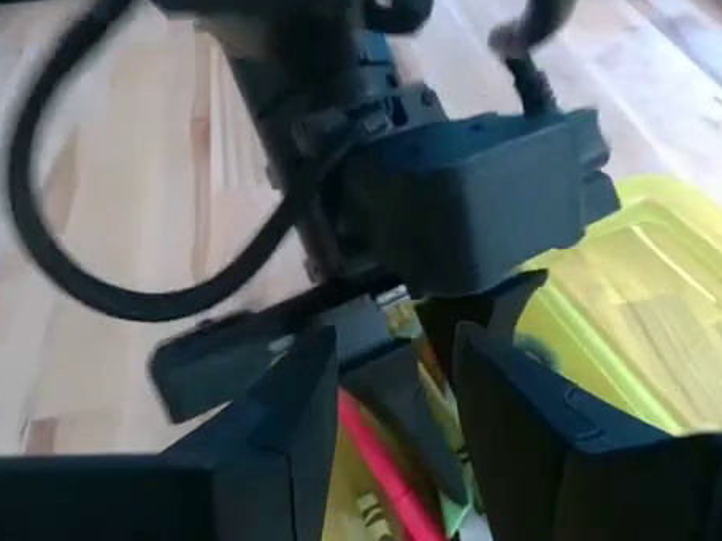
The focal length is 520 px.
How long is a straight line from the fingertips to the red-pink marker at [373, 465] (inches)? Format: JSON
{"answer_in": 5.4}
